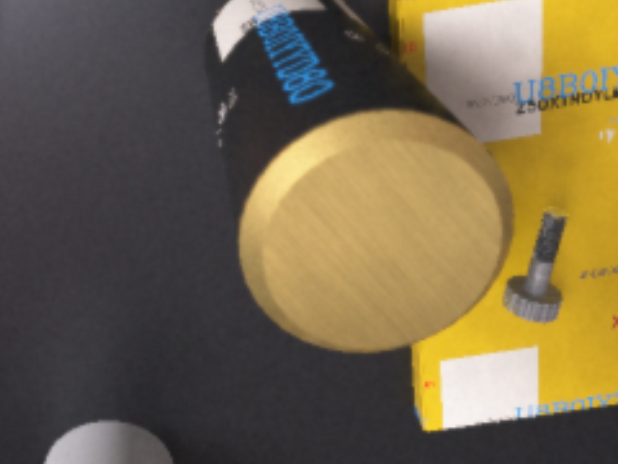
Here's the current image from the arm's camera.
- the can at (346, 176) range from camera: 14.4 cm.
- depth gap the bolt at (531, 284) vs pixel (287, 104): 14.5 cm.
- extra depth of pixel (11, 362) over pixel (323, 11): 10.2 cm.
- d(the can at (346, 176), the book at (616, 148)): 18.2 cm.
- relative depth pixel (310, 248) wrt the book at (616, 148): -14.5 cm.
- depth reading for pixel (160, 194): 28.6 cm.
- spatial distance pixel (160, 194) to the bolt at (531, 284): 13.8 cm.
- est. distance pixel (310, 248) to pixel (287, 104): 3.0 cm.
